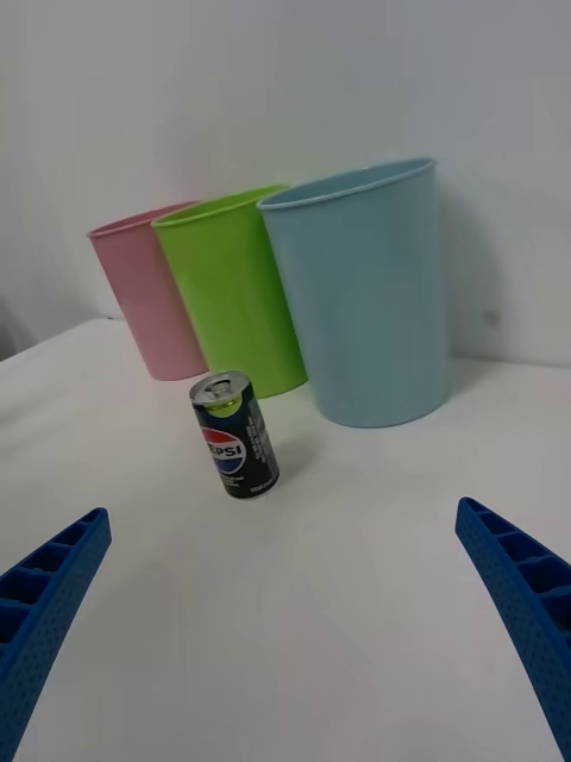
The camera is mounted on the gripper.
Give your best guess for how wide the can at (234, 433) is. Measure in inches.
It measures about 2.0 in.
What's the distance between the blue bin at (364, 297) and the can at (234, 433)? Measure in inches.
Around 6.3 in.
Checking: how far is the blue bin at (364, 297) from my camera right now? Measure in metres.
Somewhere near 0.403 m.
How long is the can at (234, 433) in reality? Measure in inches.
close to 4.4 in
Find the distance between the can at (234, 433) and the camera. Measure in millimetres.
Around 381 mm.
